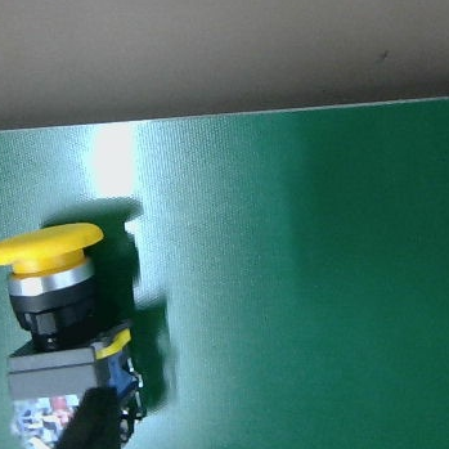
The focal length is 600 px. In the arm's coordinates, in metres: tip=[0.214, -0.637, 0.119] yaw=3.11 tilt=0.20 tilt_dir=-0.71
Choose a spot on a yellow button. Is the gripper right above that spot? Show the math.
Yellow button: at (50, 319)
Spot straight below the gripper: (311, 346)
Offset right in the image: about -0.090 m
Offset up in the image: about 0.012 m
Image right, in the arm's axes = (cos(yaw), sin(yaw)) = (cos(3.11), sin(3.11)) = (-1.000, 0.032)
Image up, in the arm's axes = (-sin(yaw), cos(yaw)) = (-0.032, -1.000)
Move = offset right * image right + offset up * image up = -0.090 * (-1.000, 0.032) + 0.012 * (-0.032, -1.000) = (0.090, -0.015) m
New position = tip + move = (0.214, -0.637) + (0.090, -0.015) = (0.304, -0.652) m
Length of the move = sqrt(0.090^2 + (-0.015)^2) = 0.091 m
Lined up (within 0.02 m)? 0.091 >= 0.02, so no
